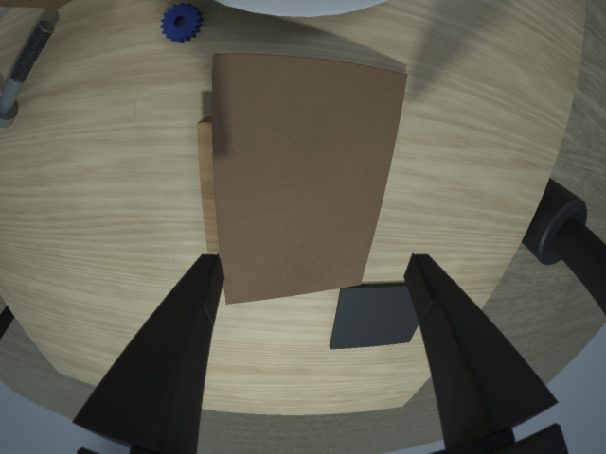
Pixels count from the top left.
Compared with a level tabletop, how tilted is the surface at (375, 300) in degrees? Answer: approx. 0 degrees
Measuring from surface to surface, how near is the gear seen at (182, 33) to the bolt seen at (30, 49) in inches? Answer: approx. 3.6 inches
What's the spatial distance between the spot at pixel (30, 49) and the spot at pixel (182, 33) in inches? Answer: approx. 4.9 inches
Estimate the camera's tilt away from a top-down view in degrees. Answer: approx. 32 degrees
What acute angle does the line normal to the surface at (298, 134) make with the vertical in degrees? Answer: approx. 14 degrees
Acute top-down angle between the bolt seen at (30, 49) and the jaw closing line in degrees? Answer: approx. 35 degrees
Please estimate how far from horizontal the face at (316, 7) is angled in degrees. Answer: approx. 30 degrees
